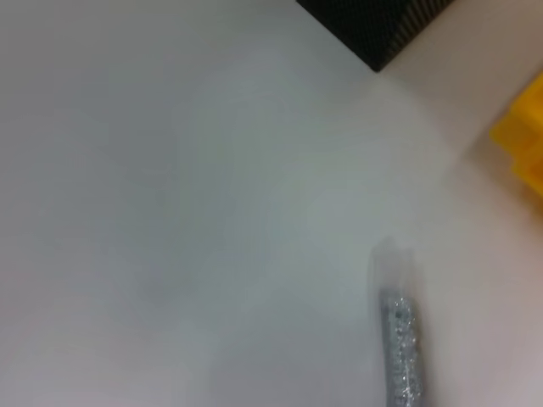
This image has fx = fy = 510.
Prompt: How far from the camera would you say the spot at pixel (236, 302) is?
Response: 198 millimeters.

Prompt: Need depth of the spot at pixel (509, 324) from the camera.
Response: 198 millimeters.

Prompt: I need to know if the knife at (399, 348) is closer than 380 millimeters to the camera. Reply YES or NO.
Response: YES.

